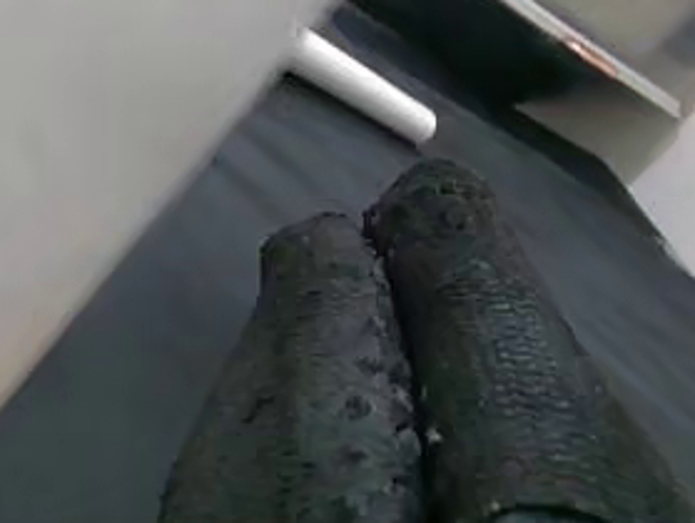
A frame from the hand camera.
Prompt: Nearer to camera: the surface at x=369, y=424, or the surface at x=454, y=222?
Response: the surface at x=369, y=424

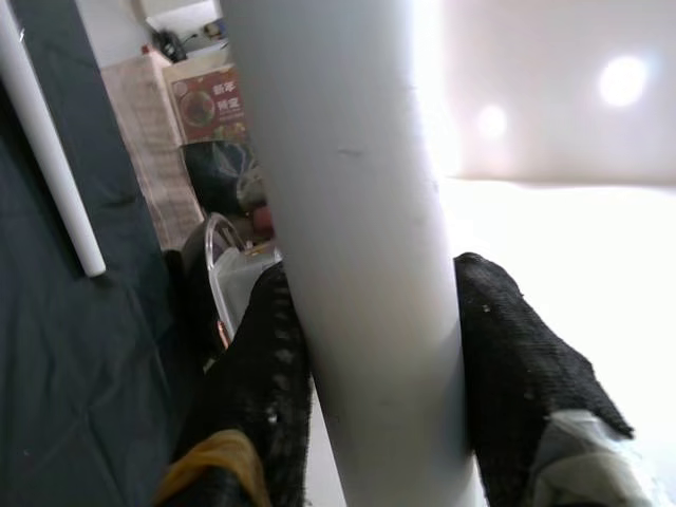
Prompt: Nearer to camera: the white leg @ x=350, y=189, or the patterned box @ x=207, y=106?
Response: the white leg

